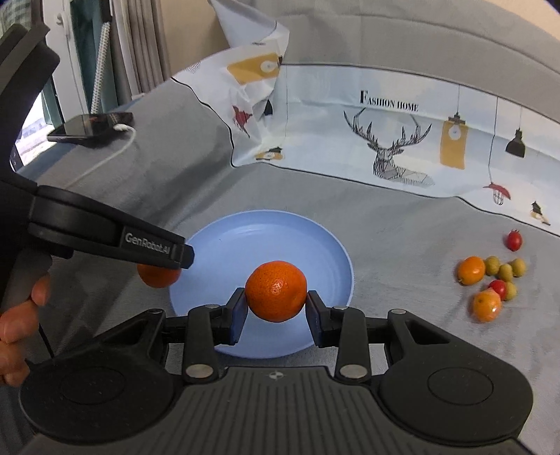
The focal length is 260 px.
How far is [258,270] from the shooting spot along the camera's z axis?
0.456 ft

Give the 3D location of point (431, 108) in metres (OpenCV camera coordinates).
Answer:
(0.318, -0.261, 0.430)

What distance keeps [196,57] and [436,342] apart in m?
0.995

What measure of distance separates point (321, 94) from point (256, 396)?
57.4 cm

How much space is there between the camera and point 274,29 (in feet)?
1.383

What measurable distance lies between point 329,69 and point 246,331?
516 millimetres

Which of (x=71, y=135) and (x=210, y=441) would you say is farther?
(x=71, y=135)

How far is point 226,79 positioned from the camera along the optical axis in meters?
0.449

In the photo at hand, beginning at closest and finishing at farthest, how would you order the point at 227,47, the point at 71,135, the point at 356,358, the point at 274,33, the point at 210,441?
the point at 210,441 < the point at 356,358 < the point at 71,135 < the point at 274,33 < the point at 227,47

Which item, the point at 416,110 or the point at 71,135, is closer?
the point at 71,135

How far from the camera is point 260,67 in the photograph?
0.469 meters

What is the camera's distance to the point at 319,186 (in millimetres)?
425

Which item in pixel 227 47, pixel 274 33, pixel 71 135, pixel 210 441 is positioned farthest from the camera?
pixel 227 47

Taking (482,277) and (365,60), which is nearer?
(482,277)

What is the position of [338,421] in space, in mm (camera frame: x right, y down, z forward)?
(12, 37, 41)

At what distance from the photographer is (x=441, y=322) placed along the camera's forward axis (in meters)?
0.236

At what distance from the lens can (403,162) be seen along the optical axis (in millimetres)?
473

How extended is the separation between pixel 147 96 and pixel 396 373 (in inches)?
17.60

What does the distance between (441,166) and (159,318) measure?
1.831 feet

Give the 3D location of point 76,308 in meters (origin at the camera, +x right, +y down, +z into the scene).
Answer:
(-0.220, 0.081, 0.215)

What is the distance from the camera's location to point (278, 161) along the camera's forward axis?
494mm

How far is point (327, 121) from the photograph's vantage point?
53.2 centimetres

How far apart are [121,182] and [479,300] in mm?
426
